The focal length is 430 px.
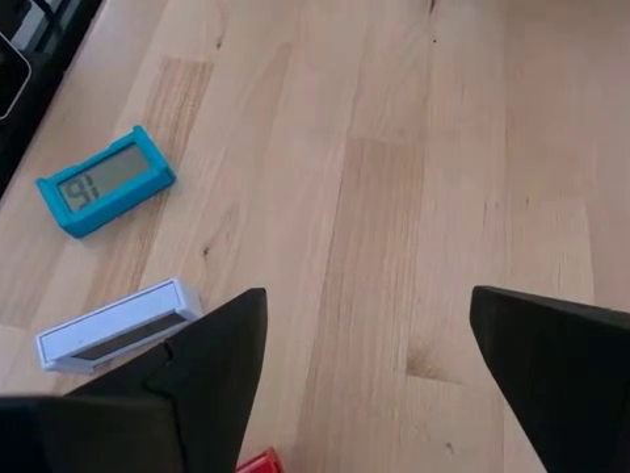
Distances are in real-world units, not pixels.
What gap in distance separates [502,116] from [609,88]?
0.078m

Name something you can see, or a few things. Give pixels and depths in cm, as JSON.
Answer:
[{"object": "teal clock", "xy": [106, 181], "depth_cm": 23.5}, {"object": "white stick", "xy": [120, 326], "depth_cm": 18.3}]

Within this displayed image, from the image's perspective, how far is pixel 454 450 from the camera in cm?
19.1

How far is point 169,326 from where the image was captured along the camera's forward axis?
20.3cm

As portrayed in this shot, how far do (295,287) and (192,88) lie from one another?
0.480ft

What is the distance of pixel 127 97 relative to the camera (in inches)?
10.72

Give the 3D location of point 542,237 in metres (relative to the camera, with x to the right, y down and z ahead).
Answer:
(0.125, 0.000, 0.228)

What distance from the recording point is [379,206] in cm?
23.8

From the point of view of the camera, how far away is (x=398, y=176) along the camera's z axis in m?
0.245

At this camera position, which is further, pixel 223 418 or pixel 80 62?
pixel 80 62

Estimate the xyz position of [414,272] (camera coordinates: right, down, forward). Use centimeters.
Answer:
(5.2, 1.9, 22.3)

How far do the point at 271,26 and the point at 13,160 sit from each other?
0.181m

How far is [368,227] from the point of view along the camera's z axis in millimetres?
234

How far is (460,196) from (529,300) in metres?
0.161

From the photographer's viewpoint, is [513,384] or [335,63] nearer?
[513,384]

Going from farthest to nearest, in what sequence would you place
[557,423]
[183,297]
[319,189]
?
[319,189] > [183,297] > [557,423]

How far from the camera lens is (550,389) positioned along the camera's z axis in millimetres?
74

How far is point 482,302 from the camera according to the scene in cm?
10.0
